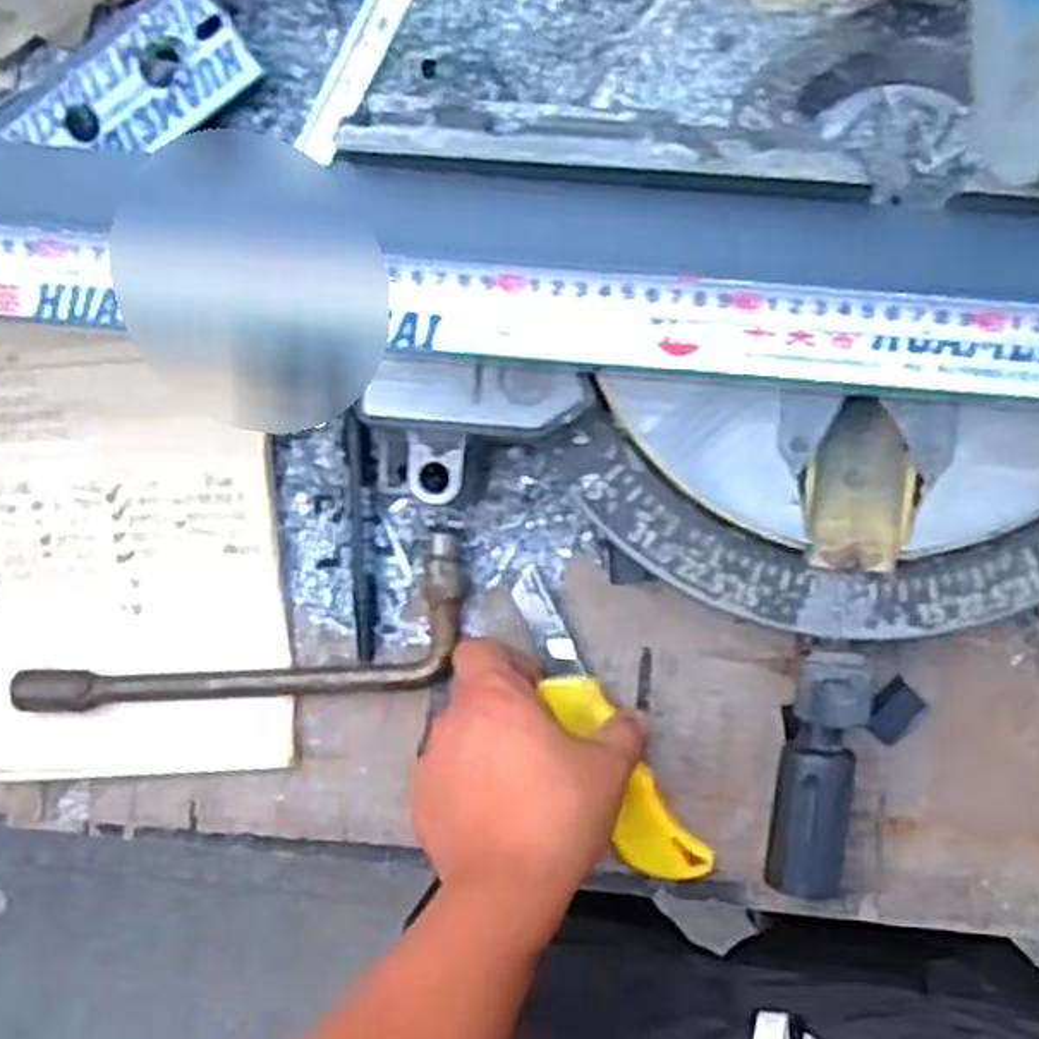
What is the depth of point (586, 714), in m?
0.618
